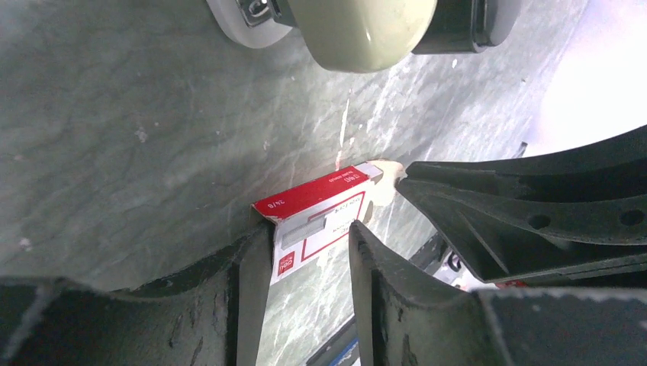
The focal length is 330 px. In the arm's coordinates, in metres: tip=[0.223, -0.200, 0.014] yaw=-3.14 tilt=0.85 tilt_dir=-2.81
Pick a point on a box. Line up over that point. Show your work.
Box: at (313, 211)
Spot straight below the gripper: (309, 223)
Gap right in the image: about 0.001 m
Gap up in the image: about 0.008 m
Image right, in the arm's axes = (cos(yaw), sin(yaw)) = (cos(-3.14), sin(-3.14)) = (-1.000, -0.002)
Image up, in the arm's axes = (-sin(yaw), cos(yaw)) = (0.002, -1.000)
Move = gap right * image right + gap up * image up = 0.001 * (-1.000, -0.002) + 0.008 * (0.002, -1.000) = (-0.001, -0.008) m
Goal = tip + move = (0.223, -0.200) + (-0.001, -0.008) = (0.222, -0.208) m
Distance to move = sqrt((-0.001)^2 + (-0.008)^2) = 0.008 m
Already lined up (within 0.02 m)? 0.008 < 0.02, so yes
